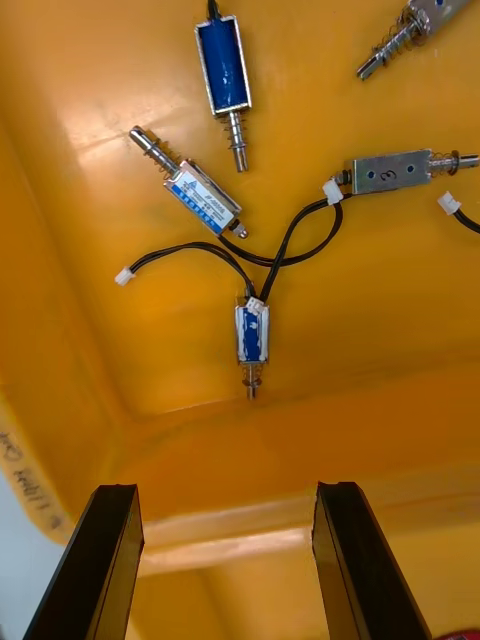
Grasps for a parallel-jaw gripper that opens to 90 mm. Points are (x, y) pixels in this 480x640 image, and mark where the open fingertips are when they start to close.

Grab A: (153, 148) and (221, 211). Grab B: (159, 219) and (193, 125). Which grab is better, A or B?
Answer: B

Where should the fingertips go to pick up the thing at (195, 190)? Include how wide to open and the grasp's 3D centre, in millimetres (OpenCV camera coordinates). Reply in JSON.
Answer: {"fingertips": [[163, 215], [221, 151]], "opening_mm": 36, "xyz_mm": [-16, -53, 165]}

